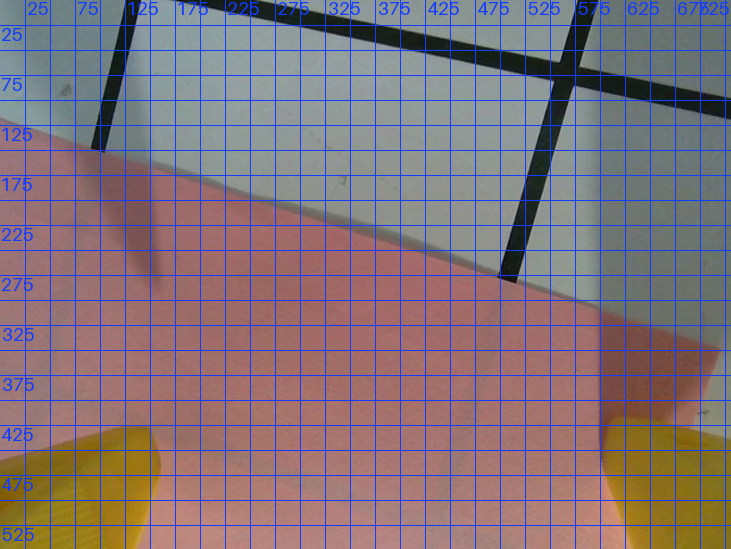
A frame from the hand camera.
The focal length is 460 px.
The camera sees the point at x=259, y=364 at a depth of 10 centimetres.
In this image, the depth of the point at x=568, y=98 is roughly 9 centimetres.
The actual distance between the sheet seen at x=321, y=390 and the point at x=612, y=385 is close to 6 centimetres.
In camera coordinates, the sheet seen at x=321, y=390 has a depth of 10 centimetres.
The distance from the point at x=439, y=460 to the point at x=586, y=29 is 10 centimetres.
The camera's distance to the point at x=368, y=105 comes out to 10 centimetres.
